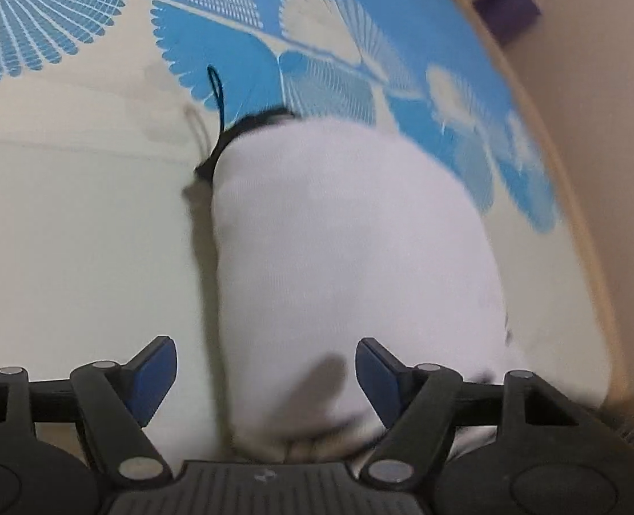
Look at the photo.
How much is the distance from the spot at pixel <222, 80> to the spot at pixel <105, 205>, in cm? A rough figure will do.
Roughly 16 centimetres.
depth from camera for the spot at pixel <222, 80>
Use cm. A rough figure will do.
Roughly 33 centimetres.
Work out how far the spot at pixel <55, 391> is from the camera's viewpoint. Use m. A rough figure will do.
Roughly 0.08 metres.
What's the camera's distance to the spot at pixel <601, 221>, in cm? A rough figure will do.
Roughly 122 centimetres.
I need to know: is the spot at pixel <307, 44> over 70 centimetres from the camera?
No.
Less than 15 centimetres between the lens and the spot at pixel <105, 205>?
No.
